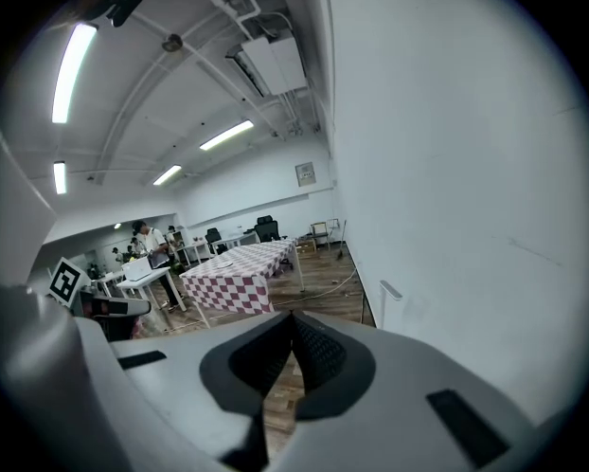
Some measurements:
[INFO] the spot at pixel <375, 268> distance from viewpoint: 1.014m.
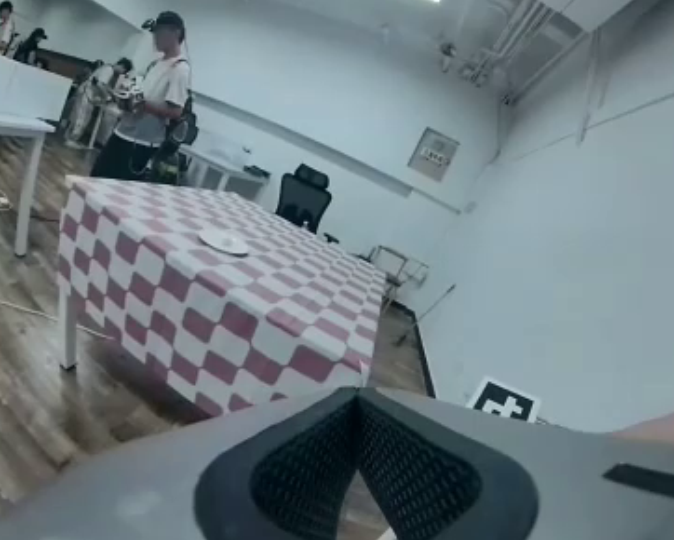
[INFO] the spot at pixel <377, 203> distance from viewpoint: 3.255m.
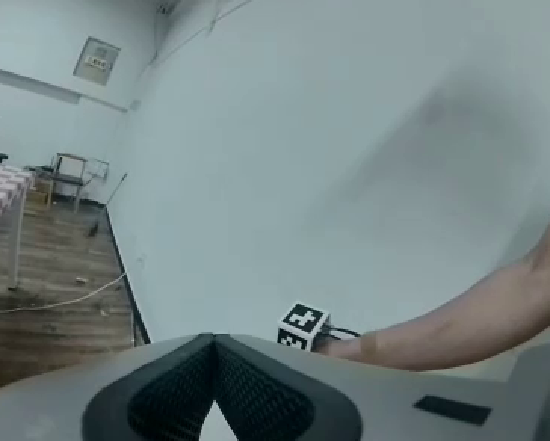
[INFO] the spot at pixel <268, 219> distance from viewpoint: 0.727m.
